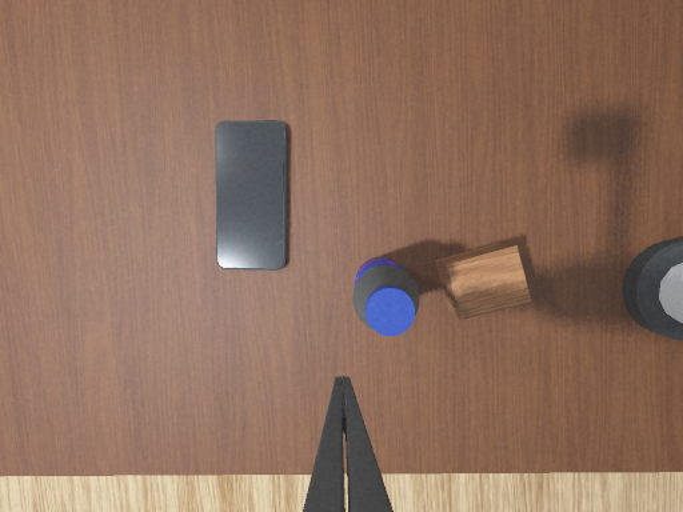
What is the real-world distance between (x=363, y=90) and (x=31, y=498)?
1.545 metres

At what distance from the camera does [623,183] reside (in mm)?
321

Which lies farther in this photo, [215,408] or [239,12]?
[215,408]

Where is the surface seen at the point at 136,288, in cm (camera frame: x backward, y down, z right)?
(-35.7, 3.3, -20.9)

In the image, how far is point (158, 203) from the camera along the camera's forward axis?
349 millimetres

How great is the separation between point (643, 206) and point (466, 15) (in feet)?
0.781

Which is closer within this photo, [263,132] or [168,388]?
[263,132]

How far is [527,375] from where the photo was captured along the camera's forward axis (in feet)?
1.113

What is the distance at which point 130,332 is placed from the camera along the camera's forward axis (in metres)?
0.361

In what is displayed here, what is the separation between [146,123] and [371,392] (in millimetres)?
347

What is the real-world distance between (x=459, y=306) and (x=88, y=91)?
1.333ft

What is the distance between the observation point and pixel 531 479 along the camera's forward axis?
98.9 centimetres

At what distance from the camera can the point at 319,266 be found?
344 mm

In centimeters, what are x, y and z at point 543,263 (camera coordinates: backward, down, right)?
(-33.0, 0.7, 19.1)

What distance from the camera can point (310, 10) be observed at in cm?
32.6

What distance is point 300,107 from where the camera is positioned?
0.334 meters
